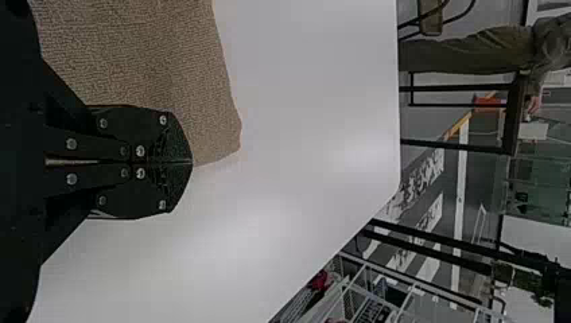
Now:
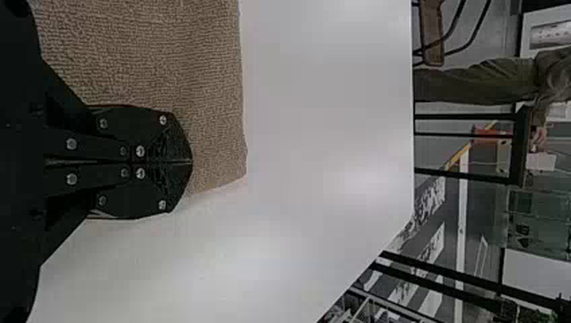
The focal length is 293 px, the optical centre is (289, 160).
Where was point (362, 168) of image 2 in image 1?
[346, 146]
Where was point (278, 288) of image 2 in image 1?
[267, 256]
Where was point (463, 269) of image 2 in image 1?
[461, 237]
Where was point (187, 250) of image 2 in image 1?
[183, 226]
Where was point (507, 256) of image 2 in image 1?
[505, 222]
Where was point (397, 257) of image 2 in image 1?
[395, 227]
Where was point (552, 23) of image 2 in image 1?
out of view
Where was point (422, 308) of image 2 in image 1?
[419, 274]
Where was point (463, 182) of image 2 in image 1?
[463, 152]
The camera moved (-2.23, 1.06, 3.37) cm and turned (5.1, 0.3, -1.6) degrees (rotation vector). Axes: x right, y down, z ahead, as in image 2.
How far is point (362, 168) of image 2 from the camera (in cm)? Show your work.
Same point in image 1: (346, 146)
Lens distortion: small
Corrected for the turn = (346, 146) rotated by (-5.1, -0.3, 1.6) degrees = (344, 174)
Parallax in x = 344 - 362 = -18 px
Pixels from centre = 344 - 289 = 55 px
Depth = (focal length * move right - pixels from centre * move ahead) / parallax = (293 * (-2.23) - 55 * 3.37) / (-18) = (-653.39 - 185.35) / (-18) = -838.74 / (-18) = 46.6 cm
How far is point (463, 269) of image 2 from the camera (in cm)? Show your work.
Same point in image 1: (461, 237)
Lens distortion: small
Corrected for the turn = (461, 237) rotated by (-5.1, -0.3, 1.6) degrees = (461, 270)
Parallax in x = 461 - 463 = -2 px, too small to triangulate
Depth: about 525.5 cm
